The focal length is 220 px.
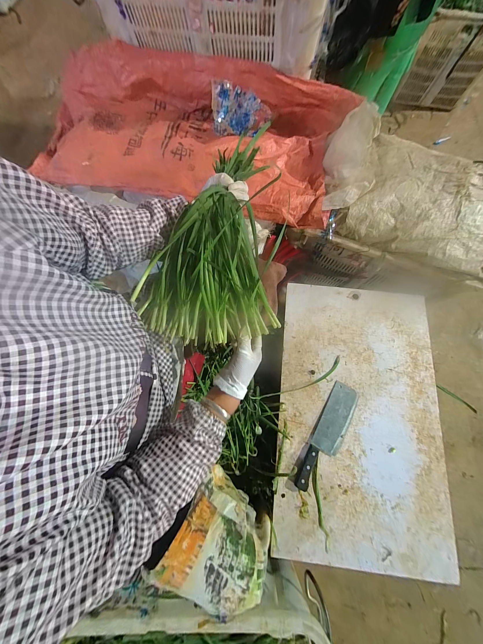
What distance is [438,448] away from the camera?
537 mm

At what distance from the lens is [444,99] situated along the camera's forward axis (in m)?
1.39

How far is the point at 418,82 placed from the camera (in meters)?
1.34

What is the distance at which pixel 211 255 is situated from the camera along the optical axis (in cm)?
40.6

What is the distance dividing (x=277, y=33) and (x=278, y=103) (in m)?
0.14

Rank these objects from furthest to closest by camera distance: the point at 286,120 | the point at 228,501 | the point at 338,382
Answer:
the point at 286,120
the point at 338,382
the point at 228,501

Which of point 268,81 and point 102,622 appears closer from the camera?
point 102,622

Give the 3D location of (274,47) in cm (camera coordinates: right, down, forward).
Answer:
(9.0, -74.1, 59.7)

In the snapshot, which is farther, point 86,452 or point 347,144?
point 347,144

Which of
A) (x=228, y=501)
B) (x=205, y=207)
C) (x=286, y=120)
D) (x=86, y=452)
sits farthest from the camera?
(x=286, y=120)

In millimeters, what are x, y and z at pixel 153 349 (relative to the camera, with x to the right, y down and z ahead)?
(-178, 56, 448)

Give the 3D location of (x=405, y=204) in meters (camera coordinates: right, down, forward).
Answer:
(0.455, -0.328, 0.616)

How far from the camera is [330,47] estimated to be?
0.95 meters

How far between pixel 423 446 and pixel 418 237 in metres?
0.54

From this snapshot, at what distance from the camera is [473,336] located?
961mm

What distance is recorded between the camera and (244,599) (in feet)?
1.15

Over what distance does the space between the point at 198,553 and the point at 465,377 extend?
1.14 m

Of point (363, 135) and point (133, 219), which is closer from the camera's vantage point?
point (133, 219)

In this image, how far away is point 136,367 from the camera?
26.7 centimetres

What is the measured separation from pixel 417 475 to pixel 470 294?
901mm

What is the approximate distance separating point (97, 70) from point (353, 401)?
124.9cm

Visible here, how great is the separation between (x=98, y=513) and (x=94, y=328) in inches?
8.78

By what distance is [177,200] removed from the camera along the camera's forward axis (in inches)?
17.60
